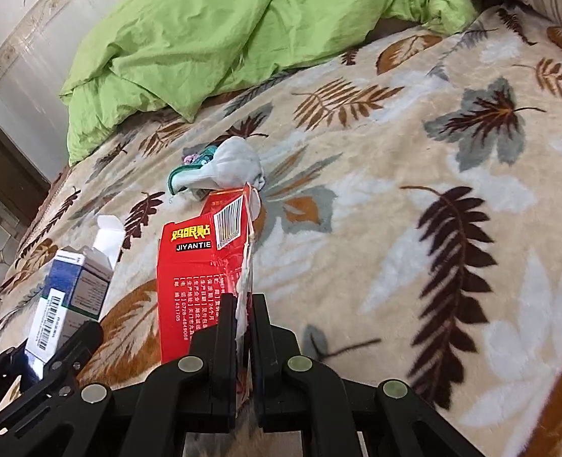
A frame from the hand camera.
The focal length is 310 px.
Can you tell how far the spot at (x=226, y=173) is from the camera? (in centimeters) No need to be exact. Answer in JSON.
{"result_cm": 32}
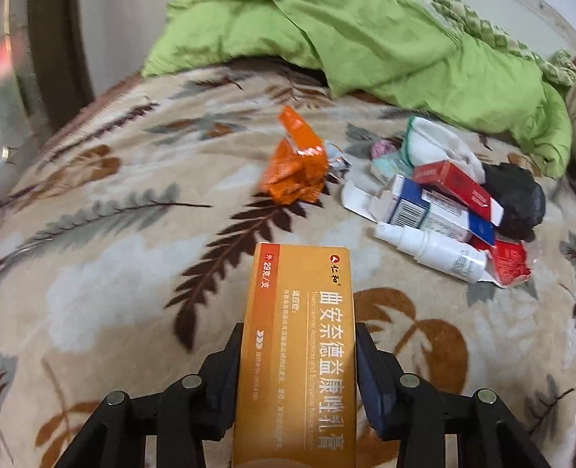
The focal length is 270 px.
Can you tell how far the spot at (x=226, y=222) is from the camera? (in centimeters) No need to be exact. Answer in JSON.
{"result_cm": 21}
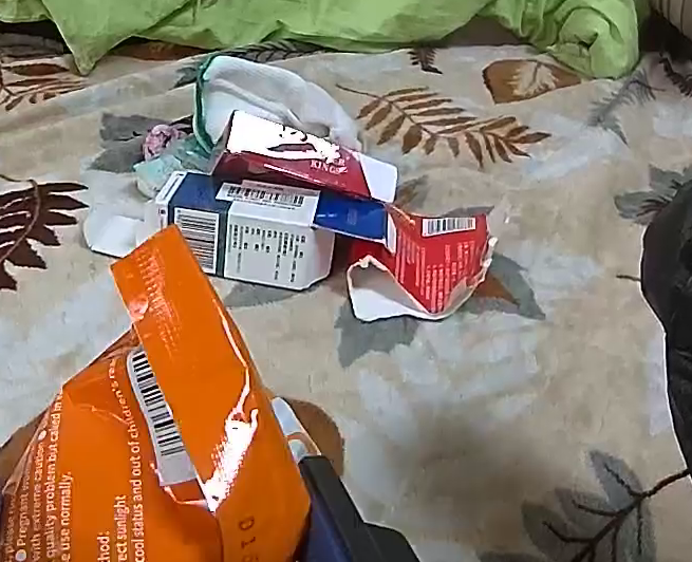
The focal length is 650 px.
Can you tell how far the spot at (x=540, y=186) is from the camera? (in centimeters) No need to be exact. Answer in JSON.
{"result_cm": 43}
